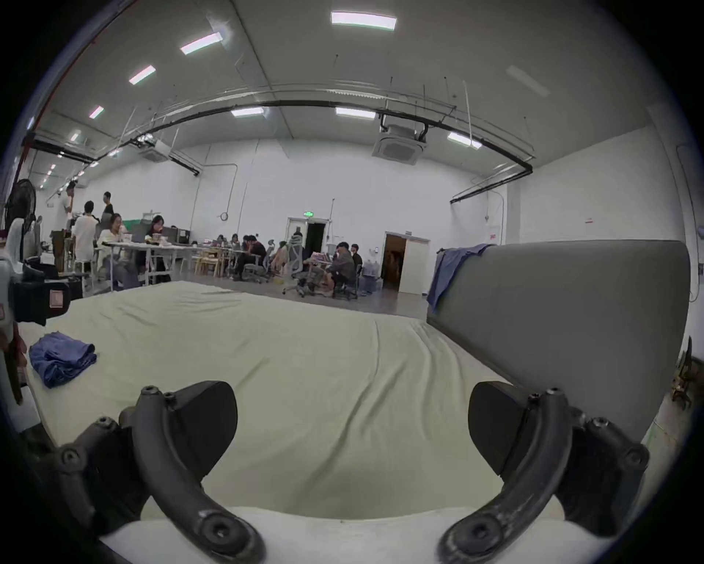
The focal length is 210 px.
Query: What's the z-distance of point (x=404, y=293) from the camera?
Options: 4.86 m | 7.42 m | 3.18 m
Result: 7.42 m
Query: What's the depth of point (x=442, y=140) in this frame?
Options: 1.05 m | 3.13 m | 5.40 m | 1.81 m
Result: 5.40 m
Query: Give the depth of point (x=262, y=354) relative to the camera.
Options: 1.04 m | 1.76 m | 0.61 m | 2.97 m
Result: 0.61 m
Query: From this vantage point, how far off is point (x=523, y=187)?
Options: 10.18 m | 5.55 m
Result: 5.55 m
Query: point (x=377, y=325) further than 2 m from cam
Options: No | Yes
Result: No
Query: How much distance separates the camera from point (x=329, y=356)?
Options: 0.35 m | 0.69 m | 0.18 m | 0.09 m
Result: 0.69 m
